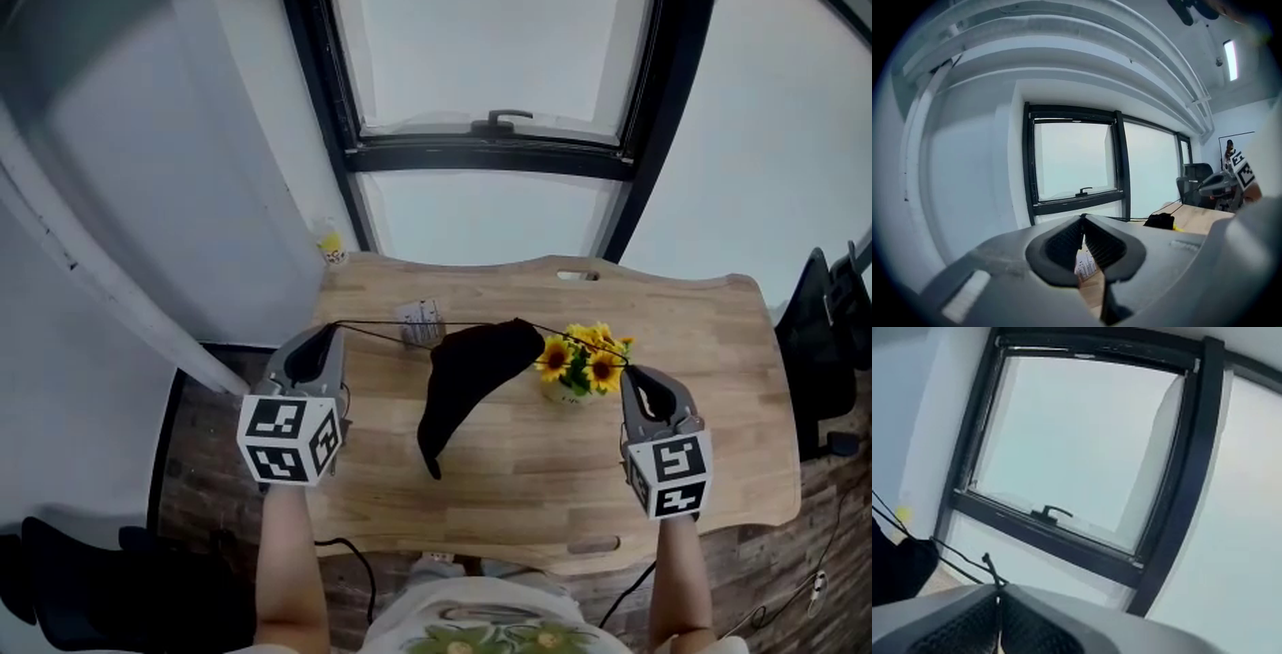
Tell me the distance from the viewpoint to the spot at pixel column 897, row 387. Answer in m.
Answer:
Approx. 0.599 m.
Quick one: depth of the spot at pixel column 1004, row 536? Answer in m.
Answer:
Approx. 0.916 m.
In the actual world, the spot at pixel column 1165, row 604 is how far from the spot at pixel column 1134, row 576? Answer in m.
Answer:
Approx. 0.194 m.
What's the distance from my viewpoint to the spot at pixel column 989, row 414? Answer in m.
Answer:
Approx. 0.905 m.
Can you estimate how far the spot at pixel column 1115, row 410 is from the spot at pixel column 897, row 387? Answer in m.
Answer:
Approx. 0.898 m.
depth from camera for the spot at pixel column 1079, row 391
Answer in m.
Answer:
Approx. 0.872 m.
